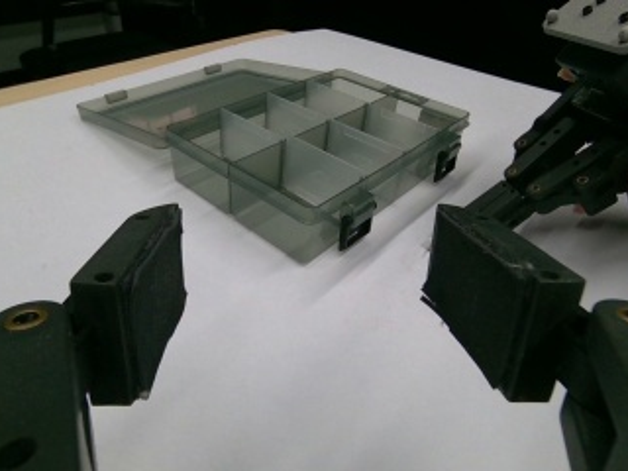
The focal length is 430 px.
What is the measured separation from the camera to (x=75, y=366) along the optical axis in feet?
0.19

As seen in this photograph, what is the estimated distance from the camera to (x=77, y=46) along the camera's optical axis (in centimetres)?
110.4

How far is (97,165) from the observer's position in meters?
0.31

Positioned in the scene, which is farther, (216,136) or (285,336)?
(216,136)

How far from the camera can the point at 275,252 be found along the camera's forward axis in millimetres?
255

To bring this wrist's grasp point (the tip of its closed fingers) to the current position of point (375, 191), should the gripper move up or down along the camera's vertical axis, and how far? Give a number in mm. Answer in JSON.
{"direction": "up", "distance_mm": 23}

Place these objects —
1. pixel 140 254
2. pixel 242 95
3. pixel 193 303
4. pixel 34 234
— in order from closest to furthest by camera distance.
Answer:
pixel 140 254
pixel 193 303
pixel 34 234
pixel 242 95

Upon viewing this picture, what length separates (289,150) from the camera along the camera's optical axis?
276 mm

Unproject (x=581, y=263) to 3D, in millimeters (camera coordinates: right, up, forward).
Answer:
(168, -18, 280)

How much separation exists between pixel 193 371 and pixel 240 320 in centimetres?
3.6

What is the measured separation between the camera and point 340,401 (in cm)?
18.5

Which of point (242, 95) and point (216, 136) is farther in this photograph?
point (242, 95)

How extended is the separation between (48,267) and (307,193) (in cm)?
16.0

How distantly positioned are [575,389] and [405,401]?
125 millimetres

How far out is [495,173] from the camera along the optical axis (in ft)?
1.18

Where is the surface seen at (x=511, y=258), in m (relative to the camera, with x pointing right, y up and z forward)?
(0.036, -0.004, 0.082)

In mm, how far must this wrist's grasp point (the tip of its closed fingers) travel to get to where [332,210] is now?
124

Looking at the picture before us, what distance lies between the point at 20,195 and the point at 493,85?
1.701ft

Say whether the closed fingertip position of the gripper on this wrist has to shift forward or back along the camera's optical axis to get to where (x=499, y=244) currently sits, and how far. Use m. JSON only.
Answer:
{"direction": "back", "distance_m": 0.021}

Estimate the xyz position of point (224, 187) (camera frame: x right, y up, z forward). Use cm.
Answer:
(-5.7, 3.0, 26.6)

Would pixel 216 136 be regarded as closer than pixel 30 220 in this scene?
No

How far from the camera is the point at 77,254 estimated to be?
23.4 cm

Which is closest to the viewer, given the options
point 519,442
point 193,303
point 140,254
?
point 140,254

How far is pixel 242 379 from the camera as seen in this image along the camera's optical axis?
0.19m

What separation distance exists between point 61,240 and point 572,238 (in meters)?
0.33

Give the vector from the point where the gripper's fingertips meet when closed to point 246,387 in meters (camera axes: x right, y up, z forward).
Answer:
(-0.026, -0.071, 0.076)
